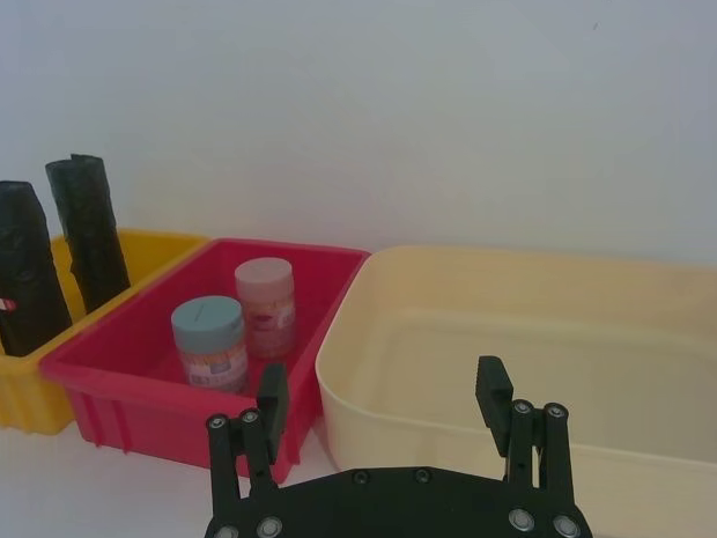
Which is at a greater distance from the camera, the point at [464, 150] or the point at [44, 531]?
point at [464, 150]
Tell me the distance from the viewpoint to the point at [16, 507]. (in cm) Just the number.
28.3
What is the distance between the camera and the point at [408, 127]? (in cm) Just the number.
46.6
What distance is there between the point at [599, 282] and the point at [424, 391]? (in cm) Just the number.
20.1
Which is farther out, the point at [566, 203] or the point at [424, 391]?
point at [566, 203]
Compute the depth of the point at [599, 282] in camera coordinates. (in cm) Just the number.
42.5
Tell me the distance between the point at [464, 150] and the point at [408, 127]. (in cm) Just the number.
6.2
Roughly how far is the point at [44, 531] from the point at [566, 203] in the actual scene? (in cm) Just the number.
49.6
